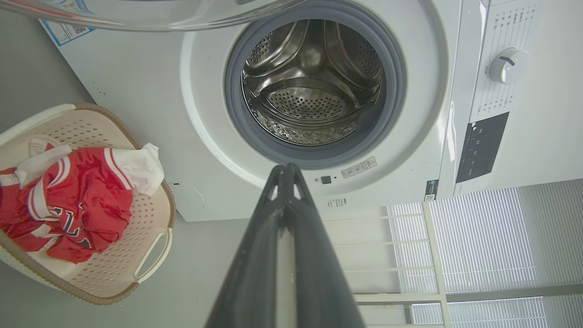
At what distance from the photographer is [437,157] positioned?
465mm

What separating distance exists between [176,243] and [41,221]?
389 mm

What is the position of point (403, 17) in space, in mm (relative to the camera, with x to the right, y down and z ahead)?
(178, -220, 342)

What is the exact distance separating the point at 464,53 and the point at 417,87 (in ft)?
0.272

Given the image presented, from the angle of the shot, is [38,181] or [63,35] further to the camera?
[63,35]

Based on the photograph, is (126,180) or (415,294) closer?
(126,180)

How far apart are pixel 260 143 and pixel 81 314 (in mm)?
500

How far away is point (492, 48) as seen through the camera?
1.128 feet

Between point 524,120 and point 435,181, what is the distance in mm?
209

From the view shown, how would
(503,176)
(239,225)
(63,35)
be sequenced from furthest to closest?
1. (239,225)
2. (503,176)
3. (63,35)

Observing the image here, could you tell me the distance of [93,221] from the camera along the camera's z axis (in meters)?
0.378

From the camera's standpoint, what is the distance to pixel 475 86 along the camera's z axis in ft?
1.249

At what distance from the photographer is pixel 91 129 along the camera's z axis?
0.403 meters

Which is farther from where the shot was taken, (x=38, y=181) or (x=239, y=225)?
(x=239, y=225)

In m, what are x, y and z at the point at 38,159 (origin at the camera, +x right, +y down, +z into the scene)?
(-0.426, 0.001, 0.361)

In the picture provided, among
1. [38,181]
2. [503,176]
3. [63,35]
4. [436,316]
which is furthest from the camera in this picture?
[436,316]

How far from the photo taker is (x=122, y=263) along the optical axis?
41.7 centimetres

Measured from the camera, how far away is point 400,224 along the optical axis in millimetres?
1688

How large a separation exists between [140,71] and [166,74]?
5.3 cm

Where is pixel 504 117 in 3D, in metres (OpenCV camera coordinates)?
(0.423, -0.081, 0.422)

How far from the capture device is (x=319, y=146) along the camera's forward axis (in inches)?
21.42

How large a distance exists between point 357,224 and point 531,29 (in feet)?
5.505

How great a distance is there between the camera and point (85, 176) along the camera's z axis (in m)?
0.396
